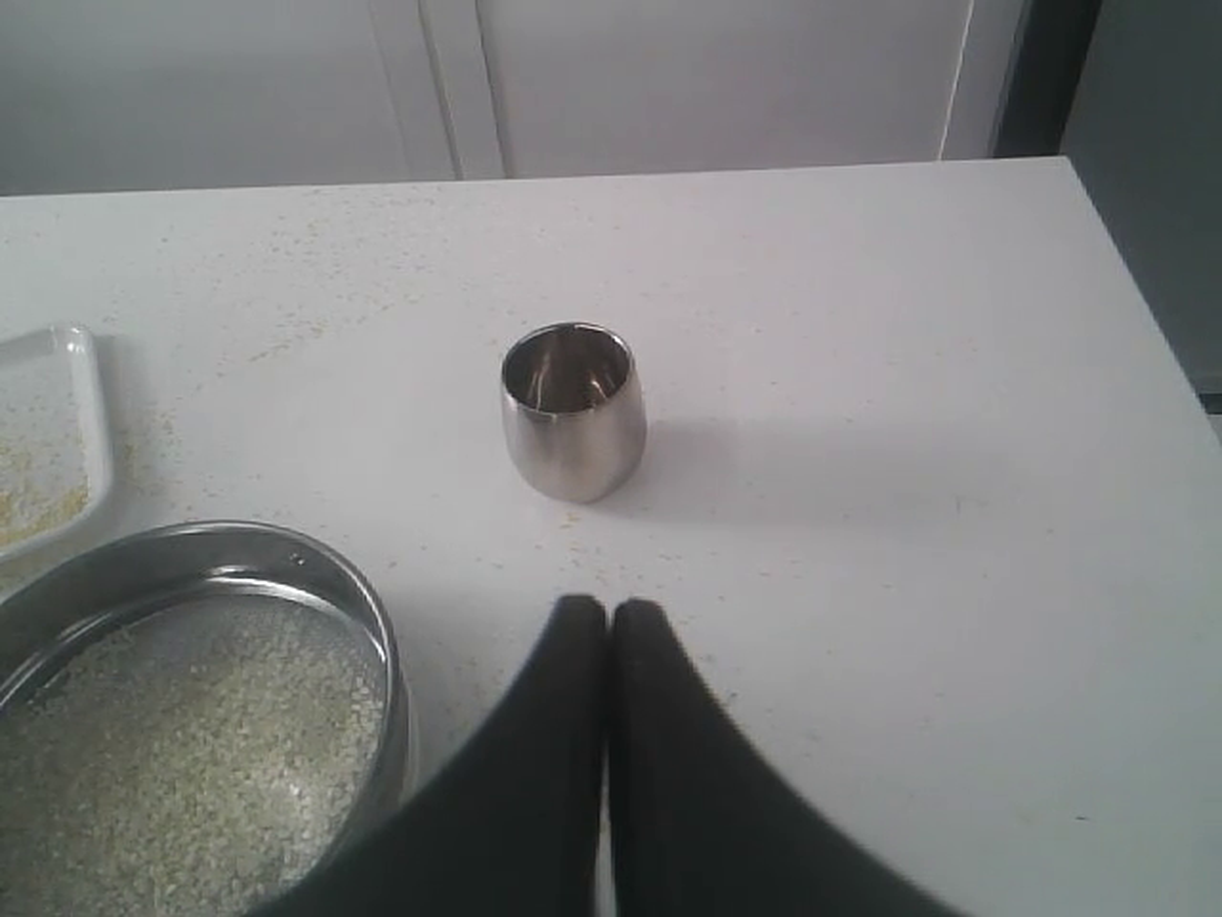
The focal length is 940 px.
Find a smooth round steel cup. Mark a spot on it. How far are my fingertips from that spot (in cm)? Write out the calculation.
Where the fingertips would meet: pixel (604, 670), depth ≈ 12.0 cm
Smooth round steel cup: pixel (569, 386), depth ≈ 50.3 cm
Forward = object depth - fingertip depth = 50.3 - 12.0 = 38.3 cm
Right of the fingertips ≈ -2.0 cm
Down from the fingertips ≈ -5.0 cm
Total distance = √(forward² + right² + down²) = √(38.3² + (-2.0)² + (-5.0)²) = 38.7 cm
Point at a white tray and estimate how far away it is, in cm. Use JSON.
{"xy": [58, 463], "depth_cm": 55.6}
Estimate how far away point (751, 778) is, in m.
0.08
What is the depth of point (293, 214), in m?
0.72
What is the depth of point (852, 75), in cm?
106.5
